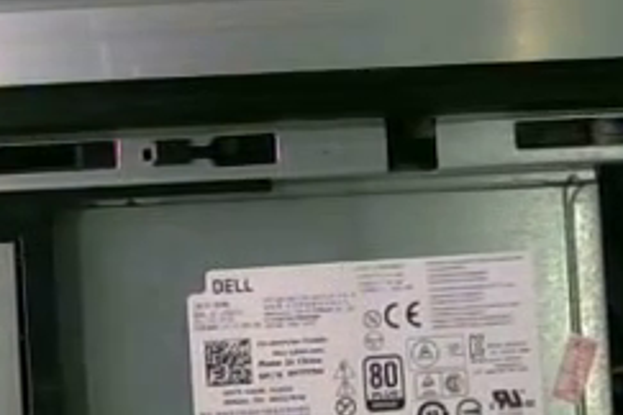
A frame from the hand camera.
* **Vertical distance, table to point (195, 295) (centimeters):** 15.7
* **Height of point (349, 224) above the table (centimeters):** 15.7
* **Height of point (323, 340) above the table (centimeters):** 15.7
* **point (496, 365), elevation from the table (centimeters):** 15.6
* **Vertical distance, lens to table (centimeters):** 38.0
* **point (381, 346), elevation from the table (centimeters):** 15.7
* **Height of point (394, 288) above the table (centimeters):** 15.7
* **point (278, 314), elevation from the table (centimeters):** 15.7
